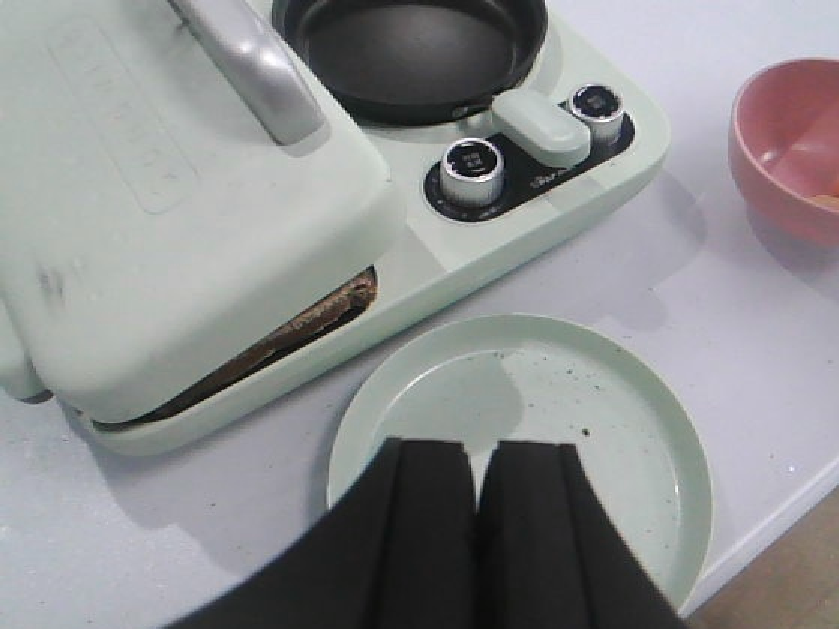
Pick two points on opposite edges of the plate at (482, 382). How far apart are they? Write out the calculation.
Actual span ~ 18.0 cm
Opposite edges: (362, 386), (710, 491)
Span in pixels = sqrt((710 - 362)**2 + (491 - 386)**2) = 363 px
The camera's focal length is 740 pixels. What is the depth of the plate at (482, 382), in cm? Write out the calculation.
Depth = focal length * actual span / span in pixels = 740 * 18.0 / 363 = 36.7 cm
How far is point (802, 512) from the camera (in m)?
0.378
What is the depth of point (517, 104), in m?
0.387
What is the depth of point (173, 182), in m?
0.318
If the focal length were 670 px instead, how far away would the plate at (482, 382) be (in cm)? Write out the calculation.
Depth = focal length * actual span / span in pixels = 670 * 18.0 / 363 = 33.2 cm
